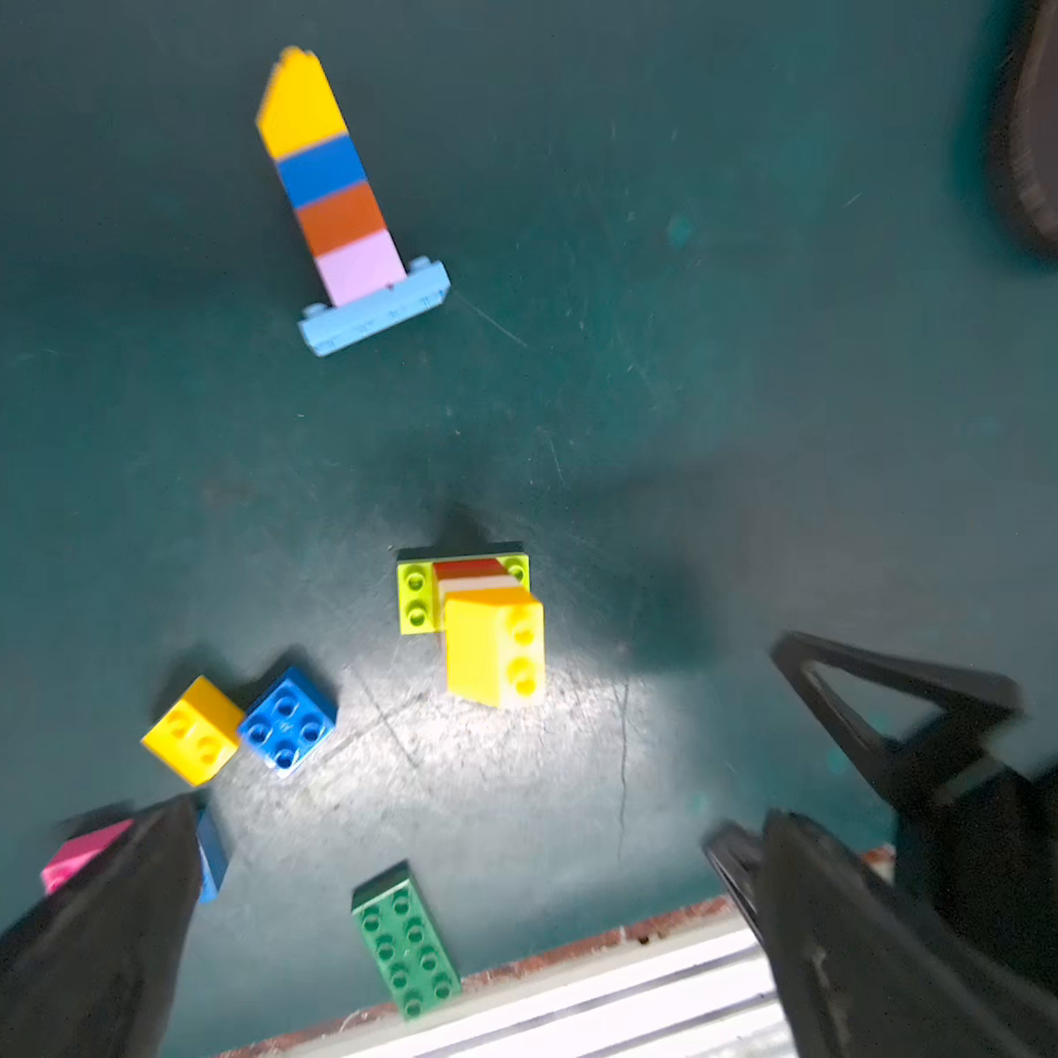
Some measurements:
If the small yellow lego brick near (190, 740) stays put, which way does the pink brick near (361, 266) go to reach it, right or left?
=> Left.
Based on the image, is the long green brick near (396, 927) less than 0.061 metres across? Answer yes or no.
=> Yes.
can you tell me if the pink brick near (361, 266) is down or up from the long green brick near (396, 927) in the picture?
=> Up.
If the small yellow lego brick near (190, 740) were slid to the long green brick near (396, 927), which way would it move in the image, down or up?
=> Down.
